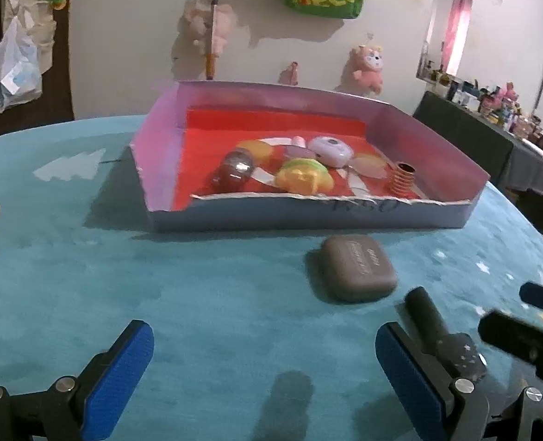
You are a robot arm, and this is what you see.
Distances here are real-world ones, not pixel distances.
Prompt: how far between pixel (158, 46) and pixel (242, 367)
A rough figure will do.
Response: 133 cm

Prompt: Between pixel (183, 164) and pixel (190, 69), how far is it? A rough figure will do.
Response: Close to 109 cm.

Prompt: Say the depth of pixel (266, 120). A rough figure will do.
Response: The camera is 36 cm from pixel (266, 120).

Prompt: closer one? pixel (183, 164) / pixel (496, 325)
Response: It's pixel (496, 325).

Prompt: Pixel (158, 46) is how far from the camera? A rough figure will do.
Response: Depth: 102 cm.

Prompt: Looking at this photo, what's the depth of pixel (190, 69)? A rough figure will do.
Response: Pixel (190, 69) sits about 112 cm away.

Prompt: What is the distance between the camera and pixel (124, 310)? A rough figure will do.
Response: Roughly 14 cm from the viewpoint.

